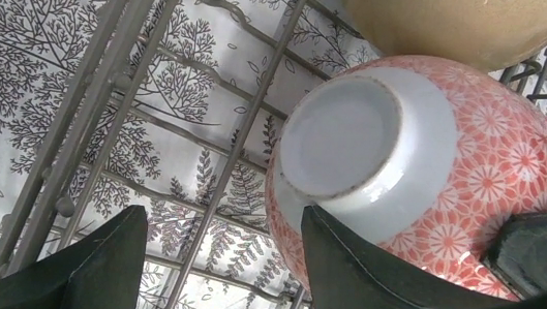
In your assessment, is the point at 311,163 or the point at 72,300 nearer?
the point at 72,300

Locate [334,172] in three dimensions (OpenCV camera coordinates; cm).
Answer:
(2.1, 0.6, 15.5)

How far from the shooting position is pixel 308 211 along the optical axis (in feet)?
0.457

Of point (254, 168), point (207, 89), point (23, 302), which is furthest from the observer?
point (254, 168)

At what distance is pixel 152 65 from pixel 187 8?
0.030m

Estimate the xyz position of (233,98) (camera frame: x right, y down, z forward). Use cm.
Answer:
(-2.0, -2.7, 21.2)

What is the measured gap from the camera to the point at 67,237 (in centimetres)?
17.8

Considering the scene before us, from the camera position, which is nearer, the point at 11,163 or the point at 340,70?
the point at 11,163

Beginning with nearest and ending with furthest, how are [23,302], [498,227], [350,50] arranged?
[23,302], [498,227], [350,50]

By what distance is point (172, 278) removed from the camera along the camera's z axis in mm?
209

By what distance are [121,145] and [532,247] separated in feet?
0.498

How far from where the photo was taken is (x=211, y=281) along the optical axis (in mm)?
221

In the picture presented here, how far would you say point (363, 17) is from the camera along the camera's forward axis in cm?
20.2

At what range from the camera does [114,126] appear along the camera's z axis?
0.582 feet

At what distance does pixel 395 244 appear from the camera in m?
0.151

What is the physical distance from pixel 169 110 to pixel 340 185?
87 mm

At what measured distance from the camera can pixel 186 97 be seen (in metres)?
0.199

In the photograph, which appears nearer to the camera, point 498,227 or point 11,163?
point 498,227

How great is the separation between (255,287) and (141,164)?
9.1 cm

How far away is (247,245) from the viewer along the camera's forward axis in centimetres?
22.9

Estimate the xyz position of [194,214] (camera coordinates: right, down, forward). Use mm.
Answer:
(-38, 29, 210)

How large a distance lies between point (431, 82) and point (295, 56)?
0.077 m

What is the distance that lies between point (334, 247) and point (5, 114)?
135 mm
